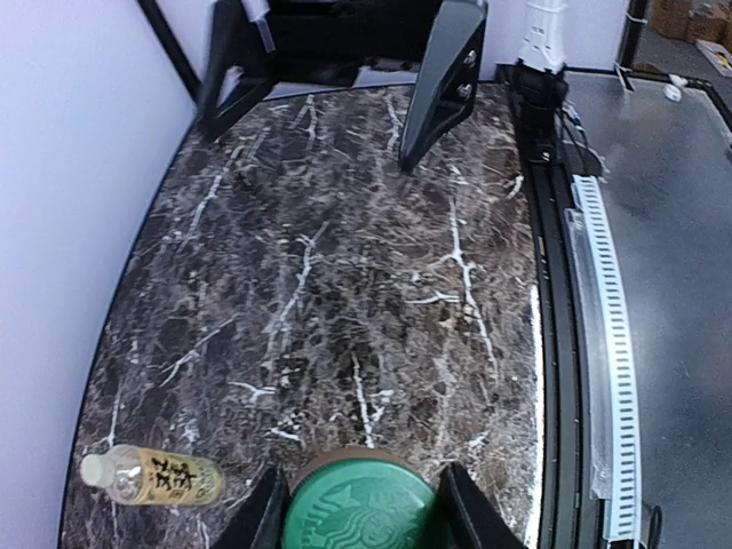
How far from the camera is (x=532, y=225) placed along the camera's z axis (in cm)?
53.3

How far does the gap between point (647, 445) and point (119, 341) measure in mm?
800

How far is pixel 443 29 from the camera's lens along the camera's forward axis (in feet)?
0.453

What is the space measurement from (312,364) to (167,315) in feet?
0.888

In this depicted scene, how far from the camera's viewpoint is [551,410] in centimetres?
41.0

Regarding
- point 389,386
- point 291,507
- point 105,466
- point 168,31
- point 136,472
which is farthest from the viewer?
point 168,31

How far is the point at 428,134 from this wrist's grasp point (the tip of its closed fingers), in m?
0.132

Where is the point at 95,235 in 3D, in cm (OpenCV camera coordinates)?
(-48.0, -7.5, 60.9)

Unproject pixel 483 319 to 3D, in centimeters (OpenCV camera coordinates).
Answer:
(16.2, 5.6, 48.3)

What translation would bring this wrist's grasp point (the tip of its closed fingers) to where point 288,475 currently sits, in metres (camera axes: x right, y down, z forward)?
(-0.086, 0.191, 0.344)

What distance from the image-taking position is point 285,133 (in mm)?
745

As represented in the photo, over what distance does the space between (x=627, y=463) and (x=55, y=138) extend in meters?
0.959

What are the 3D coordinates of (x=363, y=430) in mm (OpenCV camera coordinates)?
(8, 186, 448)

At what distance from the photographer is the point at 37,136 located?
462 mm

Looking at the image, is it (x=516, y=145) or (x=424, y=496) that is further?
(x=516, y=145)

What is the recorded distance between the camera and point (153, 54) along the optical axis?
27.89 inches

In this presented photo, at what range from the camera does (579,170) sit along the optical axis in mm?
561

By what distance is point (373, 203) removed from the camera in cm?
61.0

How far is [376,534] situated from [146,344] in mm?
606

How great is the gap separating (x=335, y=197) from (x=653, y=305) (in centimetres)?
51.4

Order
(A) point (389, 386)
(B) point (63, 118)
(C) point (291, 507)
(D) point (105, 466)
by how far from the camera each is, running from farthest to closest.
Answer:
(B) point (63, 118) → (A) point (389, 386) → (D) point (105, 466) → (C) point (291, 507)

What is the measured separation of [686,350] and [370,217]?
50.7 cm

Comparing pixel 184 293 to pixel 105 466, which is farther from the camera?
pixel 184 293

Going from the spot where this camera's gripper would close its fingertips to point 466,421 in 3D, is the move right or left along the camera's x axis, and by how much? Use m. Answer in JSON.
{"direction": "right", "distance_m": 0.126}

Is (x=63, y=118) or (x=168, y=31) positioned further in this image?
(x=168, y=31)

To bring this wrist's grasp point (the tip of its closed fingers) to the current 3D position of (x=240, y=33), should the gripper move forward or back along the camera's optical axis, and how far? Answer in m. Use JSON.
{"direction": "forward", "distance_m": 0.080}

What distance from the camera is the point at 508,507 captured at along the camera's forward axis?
1.208 feet
